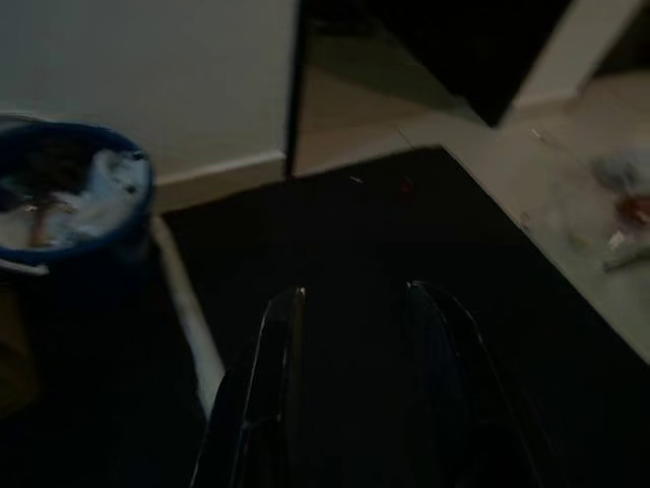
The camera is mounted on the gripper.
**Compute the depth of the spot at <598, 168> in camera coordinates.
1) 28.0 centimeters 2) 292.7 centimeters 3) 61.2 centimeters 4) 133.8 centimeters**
4

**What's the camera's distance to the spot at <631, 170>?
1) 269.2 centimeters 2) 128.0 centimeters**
2

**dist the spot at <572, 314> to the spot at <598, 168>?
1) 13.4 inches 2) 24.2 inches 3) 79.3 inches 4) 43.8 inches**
2

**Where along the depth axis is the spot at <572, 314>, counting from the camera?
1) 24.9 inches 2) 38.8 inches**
2

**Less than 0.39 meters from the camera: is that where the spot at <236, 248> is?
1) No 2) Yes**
1

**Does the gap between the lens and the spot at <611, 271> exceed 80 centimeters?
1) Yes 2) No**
1

